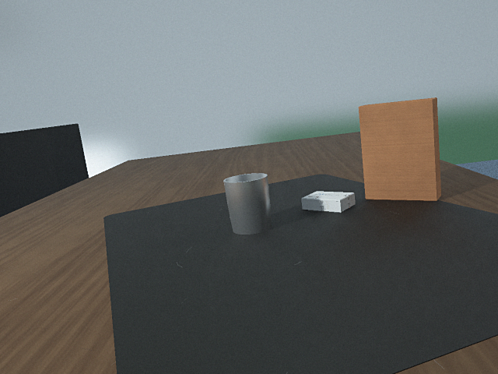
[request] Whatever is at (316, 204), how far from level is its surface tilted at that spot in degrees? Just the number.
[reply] 90
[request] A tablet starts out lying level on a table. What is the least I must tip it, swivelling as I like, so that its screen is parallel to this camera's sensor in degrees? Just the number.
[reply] 79
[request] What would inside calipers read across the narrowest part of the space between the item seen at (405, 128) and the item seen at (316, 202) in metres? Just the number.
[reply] 0.026
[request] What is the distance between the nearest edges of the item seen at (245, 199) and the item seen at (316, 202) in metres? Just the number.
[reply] 0.060
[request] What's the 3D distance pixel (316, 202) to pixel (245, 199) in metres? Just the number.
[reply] 0.109
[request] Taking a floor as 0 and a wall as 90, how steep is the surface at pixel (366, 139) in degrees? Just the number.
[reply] 90
